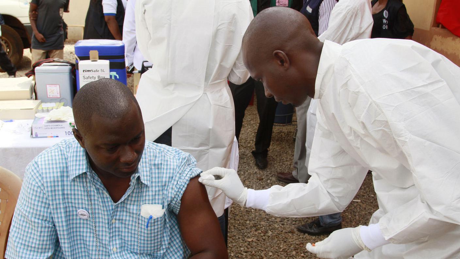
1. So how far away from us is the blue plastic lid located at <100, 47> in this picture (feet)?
Roughly 11.9 feet.
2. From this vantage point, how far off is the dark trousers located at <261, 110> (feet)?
Looks like 15.7 feet.
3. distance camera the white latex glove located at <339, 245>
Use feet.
8.6 feet or so.
